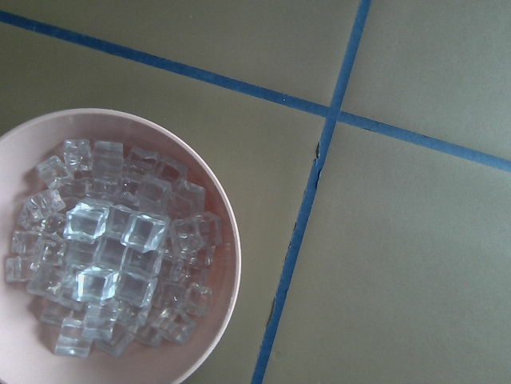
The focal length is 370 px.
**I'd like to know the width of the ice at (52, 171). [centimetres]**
That'd be about 2.0 cm.

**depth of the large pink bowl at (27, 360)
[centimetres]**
About 26.9 cm from the camera.

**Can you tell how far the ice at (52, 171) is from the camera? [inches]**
That's 11.5 in.

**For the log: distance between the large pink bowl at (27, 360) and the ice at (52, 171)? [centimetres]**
Roughly 14.1 cm in a straight line.

